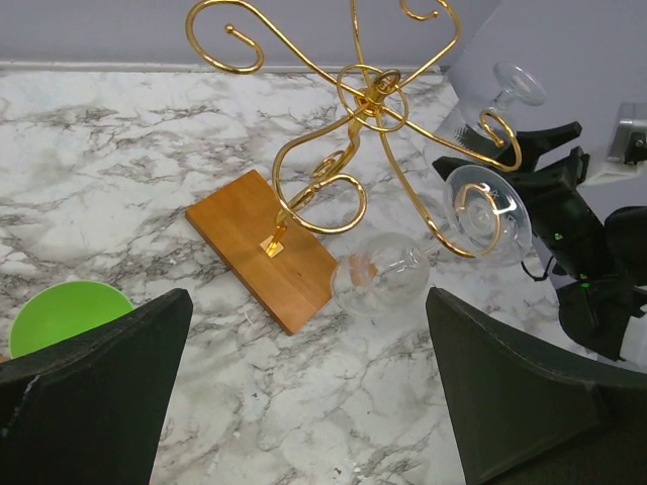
Q: In this picture, how far from the camera is pixel 301,200?
A: about 397 mm
Q: Which one is more in the foreground, pixel 128,351 or pixel 245,95?
A: pixel 128,351
Q: what is distance of pixel 142,451 to the camera
A: about 109 mm
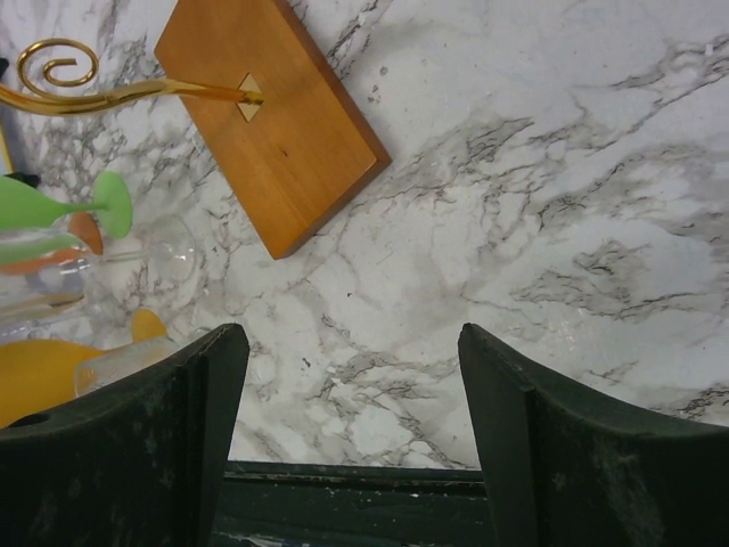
Q: In this picture, how far from the camera is pixel 19,214?
A: about 403 mm
Q: Which one is more in the foreground, pixel 640,96 or pixel 504,316?
A: pixel 640,96
Q: what is distance of pixel 381,166 to the camera
A: about 290 mm
